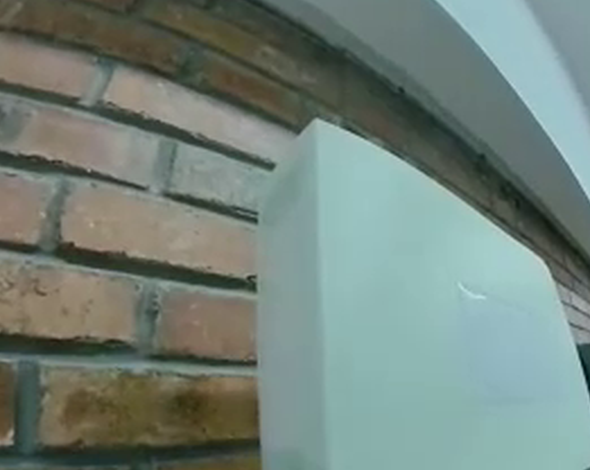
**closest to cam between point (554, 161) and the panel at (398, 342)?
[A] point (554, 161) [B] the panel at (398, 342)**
[B] the panel at (398, 342)

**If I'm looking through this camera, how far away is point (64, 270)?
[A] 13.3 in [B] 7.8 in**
[B] 7.8 in

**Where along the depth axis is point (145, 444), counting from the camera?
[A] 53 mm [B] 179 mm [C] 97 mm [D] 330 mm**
[B] 179 mm

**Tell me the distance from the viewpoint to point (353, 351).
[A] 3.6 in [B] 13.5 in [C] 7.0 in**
[A] 3.6 in

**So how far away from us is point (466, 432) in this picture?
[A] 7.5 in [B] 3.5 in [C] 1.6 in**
[B] 3.5 in

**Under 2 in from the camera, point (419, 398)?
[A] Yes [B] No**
[B] No

